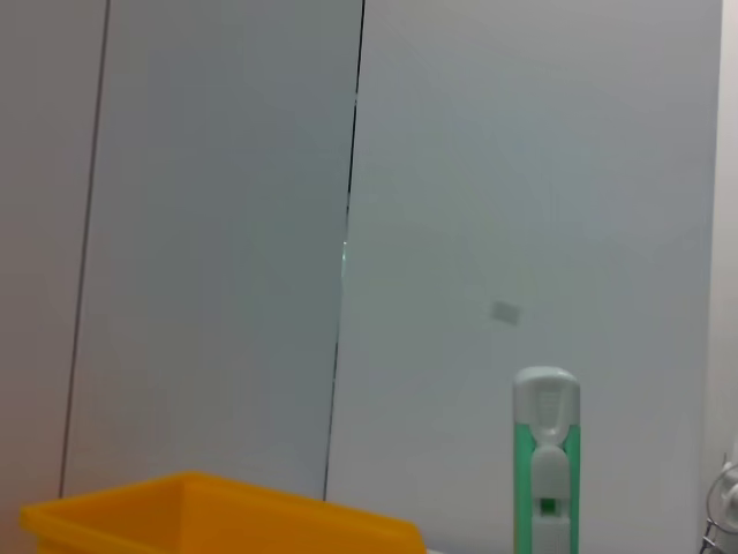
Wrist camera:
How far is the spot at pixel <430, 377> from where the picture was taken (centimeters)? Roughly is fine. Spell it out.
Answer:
eighty-two centimetres
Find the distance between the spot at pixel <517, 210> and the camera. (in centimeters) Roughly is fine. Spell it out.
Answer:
eighty centimetres
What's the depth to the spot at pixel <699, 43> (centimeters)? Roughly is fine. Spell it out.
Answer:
seventy-four centimetres
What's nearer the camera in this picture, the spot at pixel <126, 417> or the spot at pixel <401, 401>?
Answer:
the spot at pixel <126, 417>
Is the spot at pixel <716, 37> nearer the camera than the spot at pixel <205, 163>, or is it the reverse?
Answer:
the spot at pixel <205, 163>
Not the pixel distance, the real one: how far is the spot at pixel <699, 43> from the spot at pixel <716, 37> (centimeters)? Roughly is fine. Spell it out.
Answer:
two centimetres
